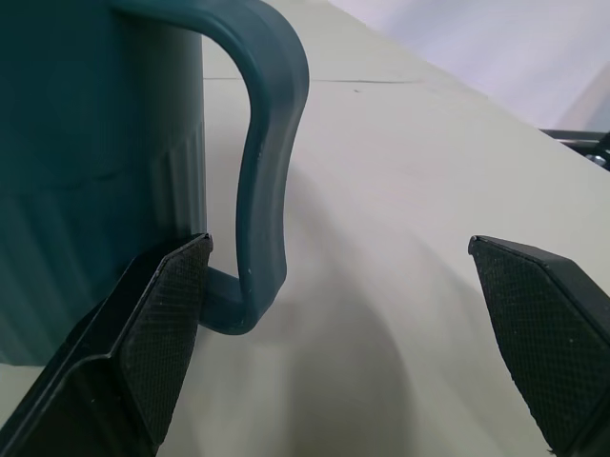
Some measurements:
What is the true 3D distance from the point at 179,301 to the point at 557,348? Just about 71 millimeters.
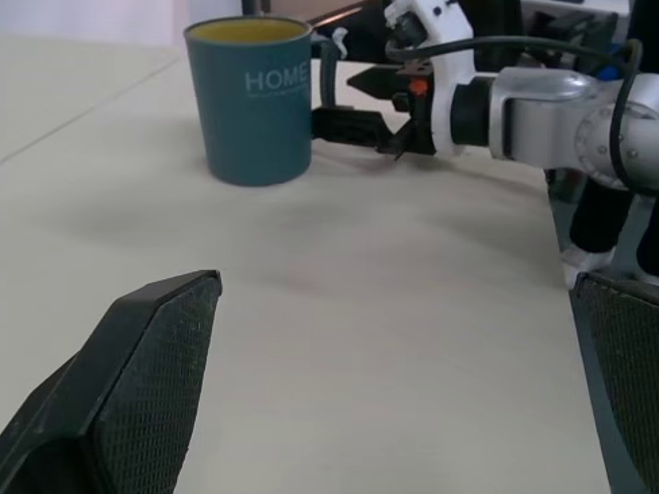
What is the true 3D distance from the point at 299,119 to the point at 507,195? Just about 151 millimeters.
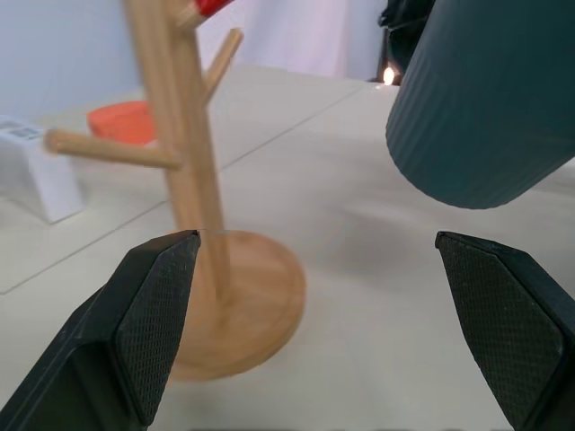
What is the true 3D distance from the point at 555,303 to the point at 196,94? Just about 142 millimeters.
